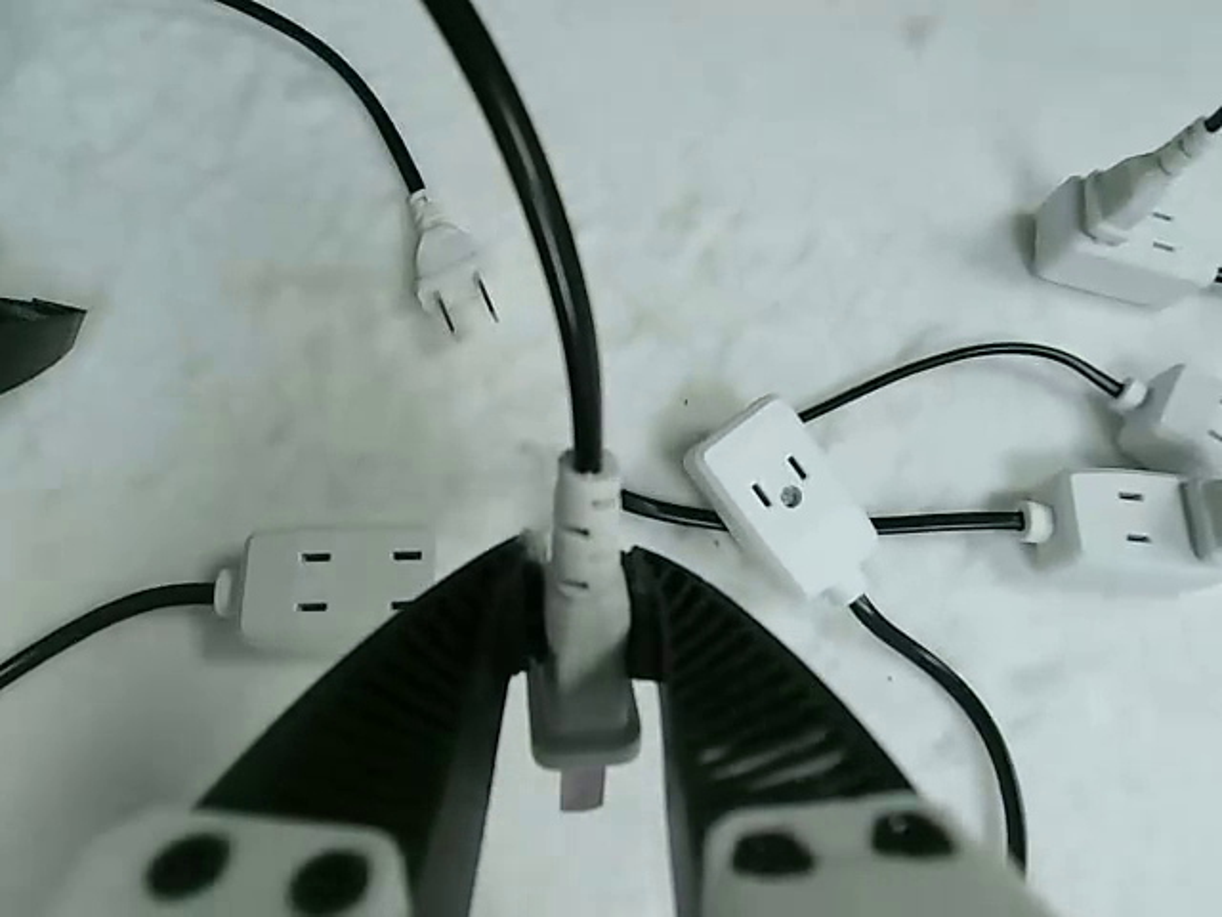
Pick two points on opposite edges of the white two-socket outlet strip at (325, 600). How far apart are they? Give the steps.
True span ≈ 2.9 cm
Edge pixels: (322, 528), (327, 648)
Span in the image = √((327 − 322)² + (648 − 528)²) = 120 px
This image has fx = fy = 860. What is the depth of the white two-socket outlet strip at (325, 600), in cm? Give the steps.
Depth = focal length × true span ÷ span in the image = 860 × 2.9 ÷ 120 = 20.8 cm
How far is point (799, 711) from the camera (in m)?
0.098
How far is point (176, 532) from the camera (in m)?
0.229
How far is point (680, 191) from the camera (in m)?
0.285
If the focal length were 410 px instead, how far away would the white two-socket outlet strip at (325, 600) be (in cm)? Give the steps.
Depth = focal length × true span ÷ span in the image = 410 × 2.9 ÷ 120 = 9.9 cm
